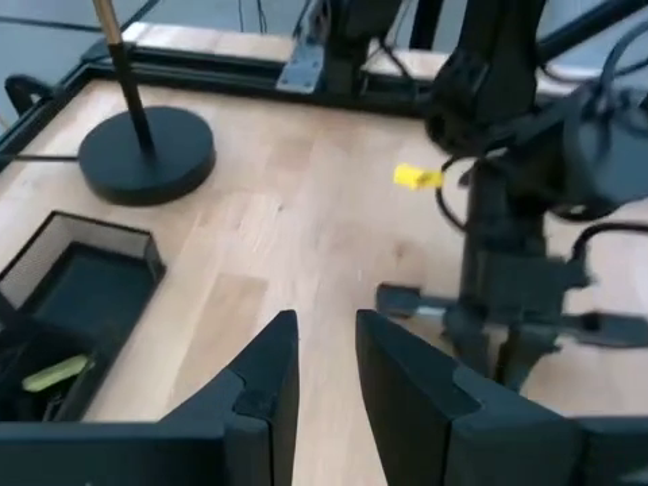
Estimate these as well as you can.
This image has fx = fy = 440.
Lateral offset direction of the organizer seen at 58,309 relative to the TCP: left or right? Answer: left
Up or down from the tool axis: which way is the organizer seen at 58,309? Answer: down
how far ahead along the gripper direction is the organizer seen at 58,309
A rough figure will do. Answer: 25 centimetres
